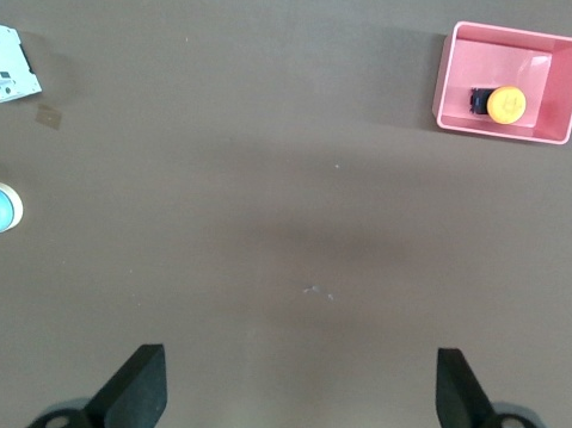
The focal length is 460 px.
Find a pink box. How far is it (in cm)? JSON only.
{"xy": [483, 55], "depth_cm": 53.7}
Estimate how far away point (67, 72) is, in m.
0.543
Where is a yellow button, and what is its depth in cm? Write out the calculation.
Pixel: (506, 105)
Edge pixels: (487, 104), (526, 104)
Apparent size = 526 - 487 = 39 px
Real size: about 4.0 cm
Depth = focal length * real size / apparent size = 460 * 4.0 / 39 = 47.2 cm
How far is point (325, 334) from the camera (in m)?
0.628
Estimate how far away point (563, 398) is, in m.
0.653
